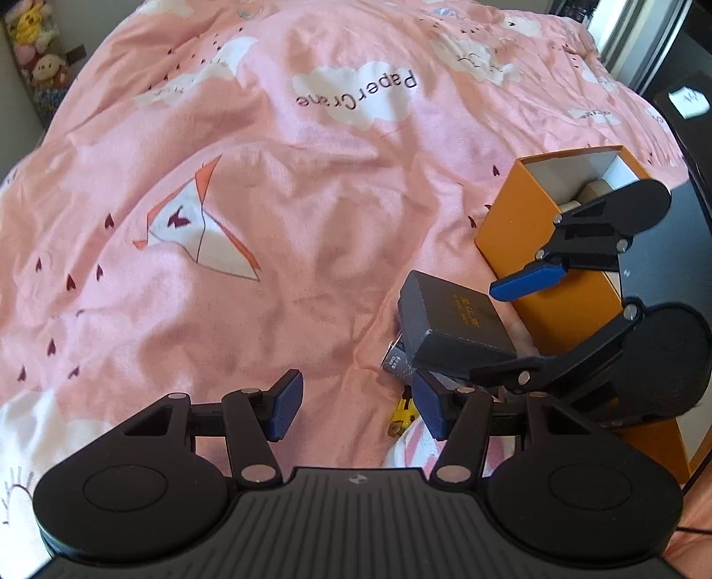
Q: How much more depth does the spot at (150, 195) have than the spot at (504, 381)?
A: About 76 millimetres.
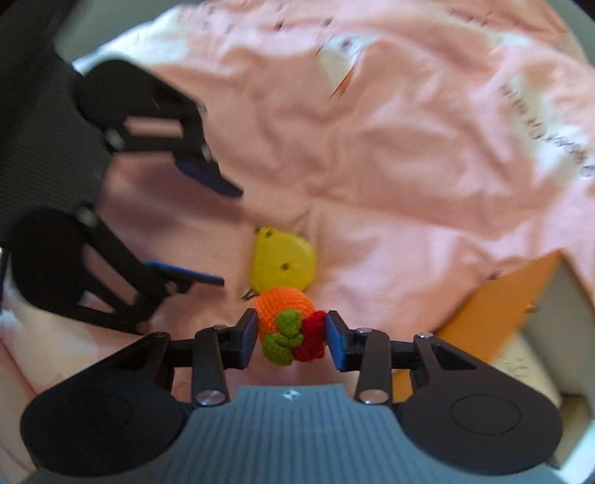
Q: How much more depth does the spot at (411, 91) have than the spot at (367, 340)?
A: About 156 millimetres.
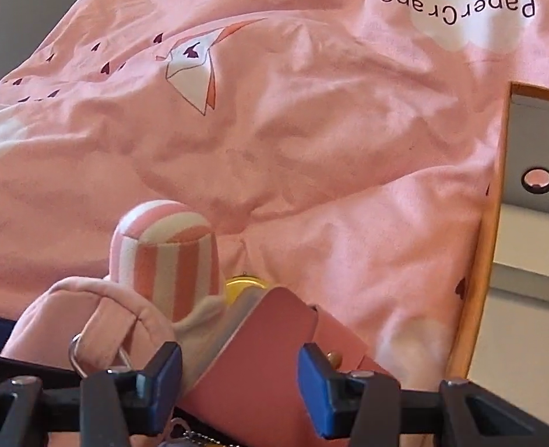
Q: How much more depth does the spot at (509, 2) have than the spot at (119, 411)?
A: About 277 millimetres.
